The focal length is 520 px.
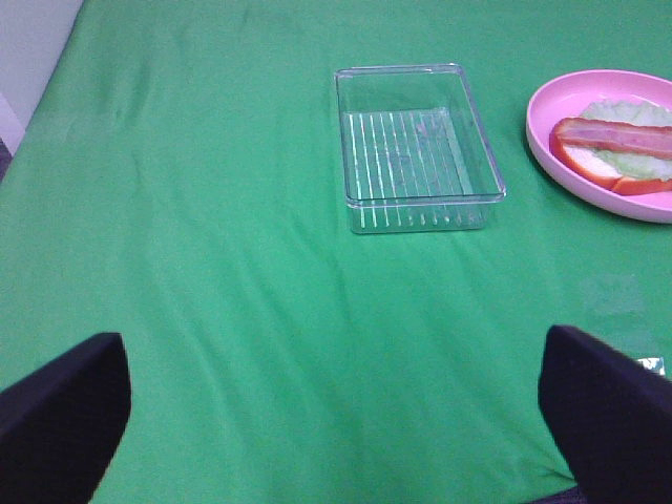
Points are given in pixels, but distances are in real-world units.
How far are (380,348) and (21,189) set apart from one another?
37.0cm

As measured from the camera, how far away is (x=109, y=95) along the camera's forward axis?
592 mm

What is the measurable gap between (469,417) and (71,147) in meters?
0.455

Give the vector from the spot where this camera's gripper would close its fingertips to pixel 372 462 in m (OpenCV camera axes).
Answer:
(0.025, 0.120, 0.219)

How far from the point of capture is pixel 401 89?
0.562m

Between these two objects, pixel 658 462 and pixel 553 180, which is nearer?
pixel 658 462

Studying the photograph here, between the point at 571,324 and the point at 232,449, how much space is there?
26.8 cm

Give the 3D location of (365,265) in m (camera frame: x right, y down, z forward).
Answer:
(0.027, 0.031, 0.440)

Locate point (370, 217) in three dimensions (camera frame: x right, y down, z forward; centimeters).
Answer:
(3.3, -1.0, 46.9)

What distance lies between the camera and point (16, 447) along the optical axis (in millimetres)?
80

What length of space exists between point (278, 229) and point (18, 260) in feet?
0.722

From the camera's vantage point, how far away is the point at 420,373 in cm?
37.9

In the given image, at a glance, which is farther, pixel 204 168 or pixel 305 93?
pixel 305 93

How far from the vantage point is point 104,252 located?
44.9cm

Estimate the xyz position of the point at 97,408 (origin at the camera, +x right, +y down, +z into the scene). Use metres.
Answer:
(-0.048, 0.036, 0.105)

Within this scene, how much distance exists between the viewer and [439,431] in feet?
1.158

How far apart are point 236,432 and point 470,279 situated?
0.715 ft

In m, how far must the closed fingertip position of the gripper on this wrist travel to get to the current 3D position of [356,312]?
0.293

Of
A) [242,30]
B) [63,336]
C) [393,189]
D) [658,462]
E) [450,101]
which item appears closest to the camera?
[658,462]

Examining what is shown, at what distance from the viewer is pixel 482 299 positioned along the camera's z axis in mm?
419

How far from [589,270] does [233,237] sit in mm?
305

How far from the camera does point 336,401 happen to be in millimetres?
365

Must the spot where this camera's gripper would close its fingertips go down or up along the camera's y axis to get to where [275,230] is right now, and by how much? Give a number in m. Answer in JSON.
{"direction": "up", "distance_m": 0.030}

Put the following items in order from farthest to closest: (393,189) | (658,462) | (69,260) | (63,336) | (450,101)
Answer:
1. (450,101)
2. (393,189)
3. (69,260)
4. (63,336)
5. (658,462)

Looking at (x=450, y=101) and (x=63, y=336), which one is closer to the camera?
(x=63, y=336)

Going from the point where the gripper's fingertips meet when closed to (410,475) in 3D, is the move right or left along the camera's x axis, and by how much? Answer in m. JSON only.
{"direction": "right", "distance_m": 0.049}

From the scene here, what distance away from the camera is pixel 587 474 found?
0.103 meters
